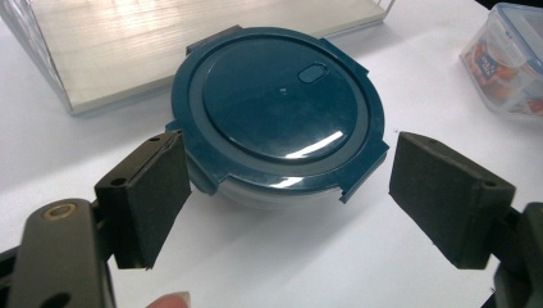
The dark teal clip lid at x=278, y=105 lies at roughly 18 cm from the camera.
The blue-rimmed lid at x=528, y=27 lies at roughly 30 cm from the camera.
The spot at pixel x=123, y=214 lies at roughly 7 cm from the camera.
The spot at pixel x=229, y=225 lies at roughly 21 cm from the camera.
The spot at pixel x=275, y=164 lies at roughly 16 cm from the camera.
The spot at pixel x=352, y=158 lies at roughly 17 cm from the camera.
